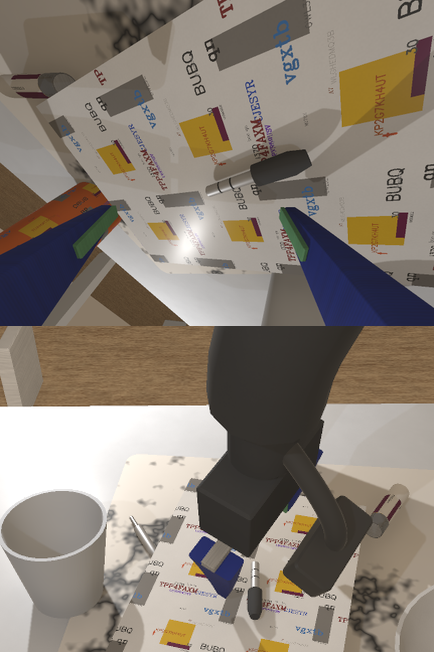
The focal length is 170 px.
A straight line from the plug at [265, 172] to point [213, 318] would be 36.0cm long.
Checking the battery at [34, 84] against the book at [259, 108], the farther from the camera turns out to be the battery.
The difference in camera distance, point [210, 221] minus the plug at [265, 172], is 4.4cm.
